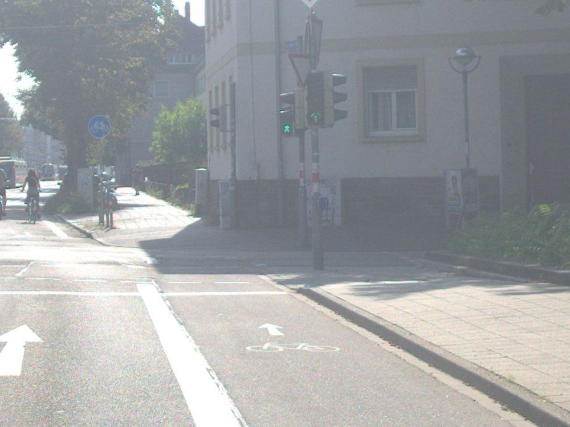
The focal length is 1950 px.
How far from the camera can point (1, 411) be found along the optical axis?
1220 cm

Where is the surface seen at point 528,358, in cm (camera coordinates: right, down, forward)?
(184, 109, 1487)

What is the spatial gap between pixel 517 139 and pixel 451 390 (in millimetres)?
28683

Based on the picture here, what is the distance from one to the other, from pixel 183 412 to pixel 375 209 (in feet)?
101

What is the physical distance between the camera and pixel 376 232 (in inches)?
1624

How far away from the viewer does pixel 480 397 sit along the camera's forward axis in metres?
13.2

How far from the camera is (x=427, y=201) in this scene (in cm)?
4262

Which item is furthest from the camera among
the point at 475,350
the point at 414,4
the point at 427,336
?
the point at 414,4

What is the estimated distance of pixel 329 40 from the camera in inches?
1698

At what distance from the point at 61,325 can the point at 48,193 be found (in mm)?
38331

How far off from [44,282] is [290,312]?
660 centimetres

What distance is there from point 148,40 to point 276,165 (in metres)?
29.3

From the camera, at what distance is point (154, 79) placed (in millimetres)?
79286

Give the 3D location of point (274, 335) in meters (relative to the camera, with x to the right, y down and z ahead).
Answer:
(-0.10, 1.13, 18.31)

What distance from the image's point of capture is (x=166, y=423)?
38.4 feet

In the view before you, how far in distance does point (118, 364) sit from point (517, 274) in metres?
10.2

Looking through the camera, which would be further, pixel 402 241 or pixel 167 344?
pixel 402 241

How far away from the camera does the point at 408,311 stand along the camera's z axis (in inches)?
782

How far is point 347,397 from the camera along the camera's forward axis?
13.2 metres

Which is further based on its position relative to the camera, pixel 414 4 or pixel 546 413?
pixel 414 4

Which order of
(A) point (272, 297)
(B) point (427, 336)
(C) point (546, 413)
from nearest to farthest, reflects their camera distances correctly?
(C) point (546, 413) < (B) point (427, 336) < (A) point (272, 297)

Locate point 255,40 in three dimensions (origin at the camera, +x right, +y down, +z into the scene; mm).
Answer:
(-660, -3850, 43614)

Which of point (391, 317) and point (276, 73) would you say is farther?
point (276, 73)
